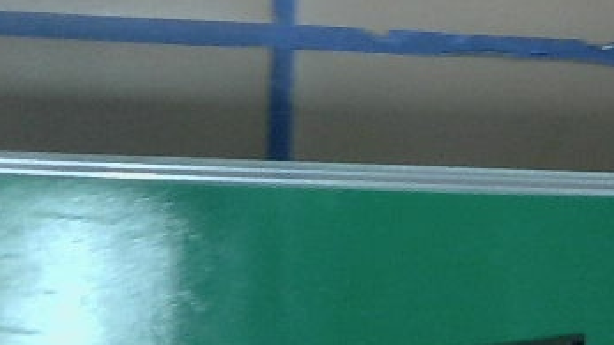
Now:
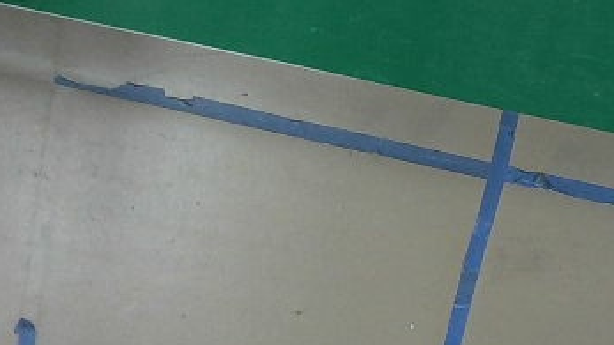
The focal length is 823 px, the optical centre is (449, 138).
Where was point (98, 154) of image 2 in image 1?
out of view
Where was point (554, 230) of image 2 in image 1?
out of view
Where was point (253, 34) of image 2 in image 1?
out of view
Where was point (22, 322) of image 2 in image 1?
out of view
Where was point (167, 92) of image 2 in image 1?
out of view
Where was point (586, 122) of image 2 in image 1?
out of view
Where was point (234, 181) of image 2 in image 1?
out of view
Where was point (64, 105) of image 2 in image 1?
out of view
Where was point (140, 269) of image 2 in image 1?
out of view
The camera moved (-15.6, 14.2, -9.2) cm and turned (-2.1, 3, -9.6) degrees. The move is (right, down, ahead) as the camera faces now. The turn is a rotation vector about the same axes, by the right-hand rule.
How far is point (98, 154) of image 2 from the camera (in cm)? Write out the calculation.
In image 1: out of view, so can't triangulate
Estimated depth ≈ 46.2 cm
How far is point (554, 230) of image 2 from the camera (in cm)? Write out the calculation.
In image 1: out of view, so can't triangulate
Estimated depth ≈ 47.7 cm
